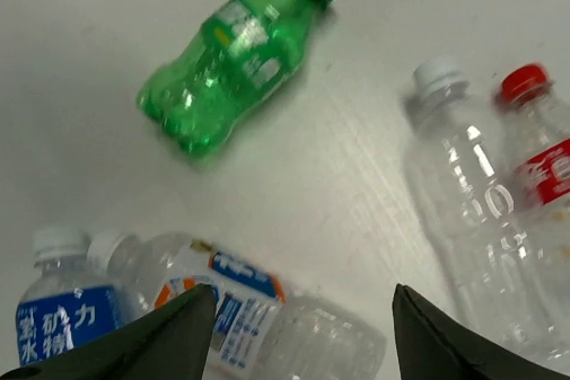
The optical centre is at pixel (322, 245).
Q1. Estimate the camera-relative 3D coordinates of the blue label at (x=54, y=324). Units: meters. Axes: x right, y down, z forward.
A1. (-0.160, 0.047, 0.261)

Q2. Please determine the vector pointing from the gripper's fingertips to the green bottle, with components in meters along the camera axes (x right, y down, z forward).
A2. (-0.039, -0.141, 0.125)

